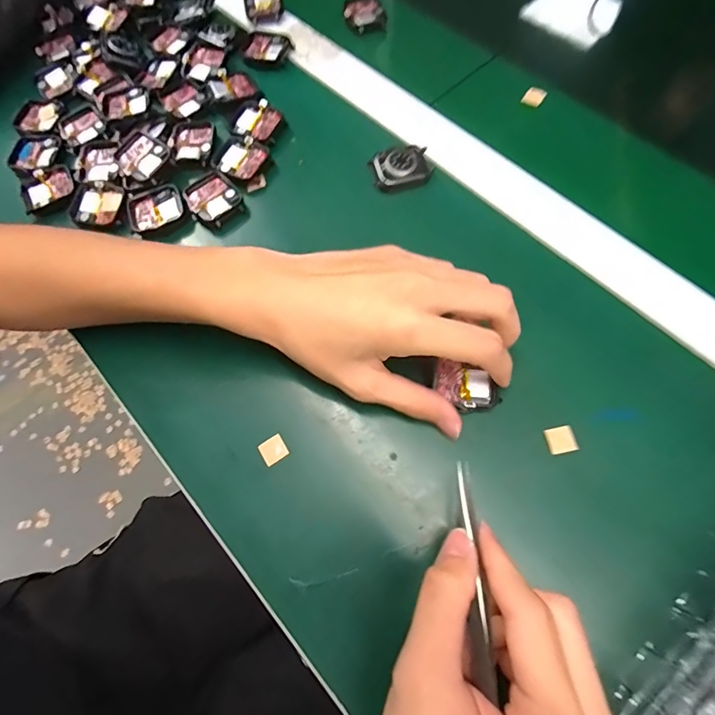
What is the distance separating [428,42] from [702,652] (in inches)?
39.00

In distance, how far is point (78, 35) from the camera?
41.2cm

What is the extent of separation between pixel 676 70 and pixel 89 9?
3.256 ft

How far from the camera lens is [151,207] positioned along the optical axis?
33.9cm

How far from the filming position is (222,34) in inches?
15.82

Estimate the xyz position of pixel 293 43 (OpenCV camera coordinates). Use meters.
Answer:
(-0.060, -0.296, 0.400)

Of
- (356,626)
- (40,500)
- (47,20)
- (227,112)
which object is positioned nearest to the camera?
(356,626)

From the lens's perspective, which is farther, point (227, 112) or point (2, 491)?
point (2, 491)

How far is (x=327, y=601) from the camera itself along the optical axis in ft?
0.786

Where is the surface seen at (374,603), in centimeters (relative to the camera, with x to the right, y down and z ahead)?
(1.0, 13.7, 23.6)

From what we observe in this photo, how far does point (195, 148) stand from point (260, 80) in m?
0.095

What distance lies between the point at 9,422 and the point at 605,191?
1467mm

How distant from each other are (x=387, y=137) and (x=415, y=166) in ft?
0.111

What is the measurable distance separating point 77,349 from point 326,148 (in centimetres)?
109.3

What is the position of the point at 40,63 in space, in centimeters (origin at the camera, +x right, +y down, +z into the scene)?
(-30.9, -28.8, 41.5)

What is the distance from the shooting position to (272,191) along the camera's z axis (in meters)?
0.350

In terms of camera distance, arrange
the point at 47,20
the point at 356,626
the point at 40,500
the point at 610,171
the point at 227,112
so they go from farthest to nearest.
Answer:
the point at 40,500, the point at 610,171, the point at 47,20, the point at 227,112, the point at 356,626

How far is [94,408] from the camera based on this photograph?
107.0 centimetres

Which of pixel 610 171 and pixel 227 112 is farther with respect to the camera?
pixel 610 171

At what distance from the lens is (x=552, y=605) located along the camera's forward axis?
0.609ft

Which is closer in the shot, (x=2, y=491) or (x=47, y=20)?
(x=47, y=20)

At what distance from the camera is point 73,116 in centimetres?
37.9

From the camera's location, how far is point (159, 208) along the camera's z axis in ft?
1.114
